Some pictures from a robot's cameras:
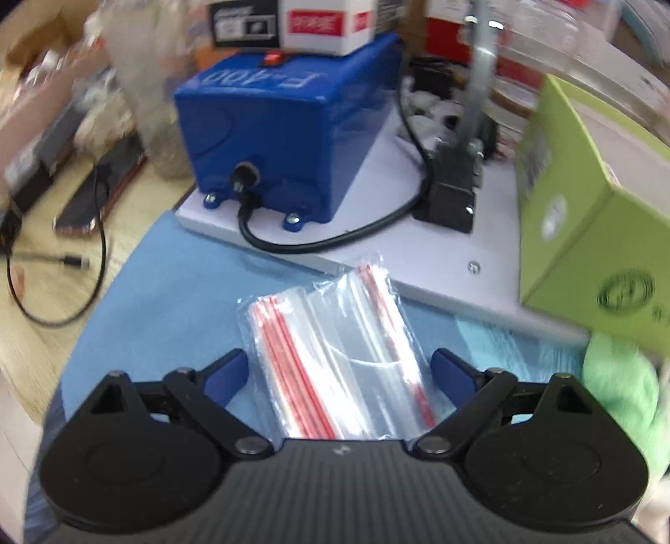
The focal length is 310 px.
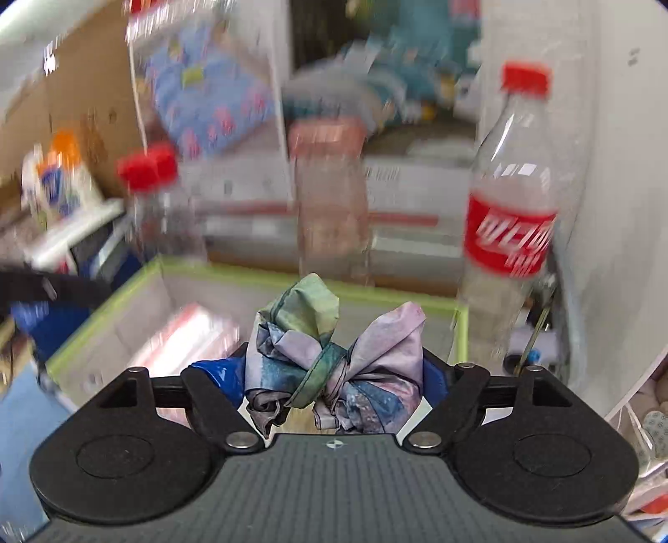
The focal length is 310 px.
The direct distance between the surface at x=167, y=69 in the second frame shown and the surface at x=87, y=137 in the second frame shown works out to 24.7 centimeters.
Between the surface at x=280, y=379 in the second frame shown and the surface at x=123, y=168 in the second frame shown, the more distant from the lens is the surface at x=123, y=168 in the second frame shown.
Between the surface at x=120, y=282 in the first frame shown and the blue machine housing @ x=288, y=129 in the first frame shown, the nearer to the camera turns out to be the blue machine housing @ x=288, y=129 in the first frame shown.
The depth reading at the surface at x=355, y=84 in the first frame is 14.5 centimeters.
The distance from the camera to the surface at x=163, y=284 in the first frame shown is 17.3 centimeters.
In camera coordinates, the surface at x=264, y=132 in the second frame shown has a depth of 30.2 centimeters.
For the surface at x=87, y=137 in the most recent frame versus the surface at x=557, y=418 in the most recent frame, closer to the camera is the surface at x=557, y=418 in the most recent frame.
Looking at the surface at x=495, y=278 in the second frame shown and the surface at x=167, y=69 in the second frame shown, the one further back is the surface at x=167, y=69 in the second frame shown.
